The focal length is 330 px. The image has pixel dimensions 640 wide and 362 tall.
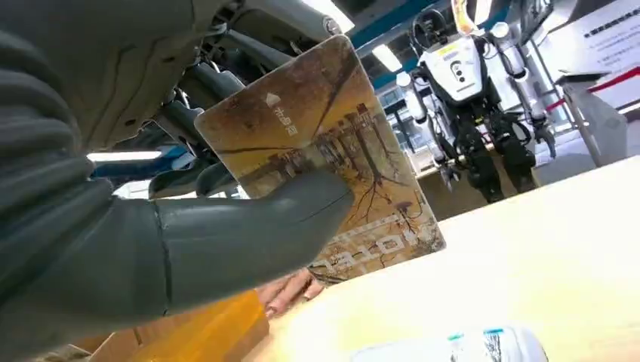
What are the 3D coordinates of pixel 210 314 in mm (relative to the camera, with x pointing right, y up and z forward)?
(-106, -116, 293)

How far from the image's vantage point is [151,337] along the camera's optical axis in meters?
0.248

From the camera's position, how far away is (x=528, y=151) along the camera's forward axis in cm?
111.0

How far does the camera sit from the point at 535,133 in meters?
1.124

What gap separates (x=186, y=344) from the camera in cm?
26.7

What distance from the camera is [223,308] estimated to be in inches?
12.03

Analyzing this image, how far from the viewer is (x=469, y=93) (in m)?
1.152

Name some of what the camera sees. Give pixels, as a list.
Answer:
- card (324, 154)

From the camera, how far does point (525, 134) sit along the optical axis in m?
1.132

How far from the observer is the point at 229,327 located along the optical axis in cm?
30.4
